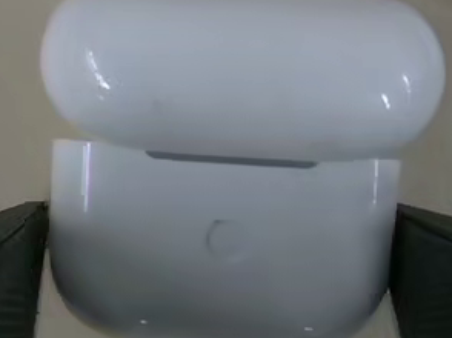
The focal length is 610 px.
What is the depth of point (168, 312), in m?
0.088
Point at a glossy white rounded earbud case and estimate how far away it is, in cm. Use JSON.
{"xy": [225, 215], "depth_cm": 8.6}
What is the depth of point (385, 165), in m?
0.085
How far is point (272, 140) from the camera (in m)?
0.078
